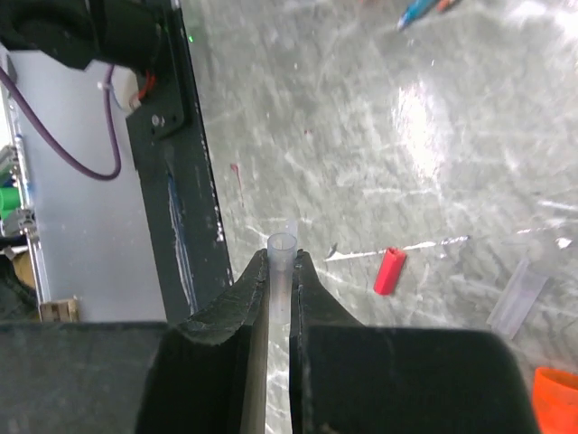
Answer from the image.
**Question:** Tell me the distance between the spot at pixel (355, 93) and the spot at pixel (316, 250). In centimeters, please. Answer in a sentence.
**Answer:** My estimate is 11.8 cm.

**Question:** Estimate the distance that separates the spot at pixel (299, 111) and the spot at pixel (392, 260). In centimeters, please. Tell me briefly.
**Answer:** About 13.2 cm.

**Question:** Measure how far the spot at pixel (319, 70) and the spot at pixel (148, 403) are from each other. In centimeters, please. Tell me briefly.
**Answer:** Looks like 25.8 cm.

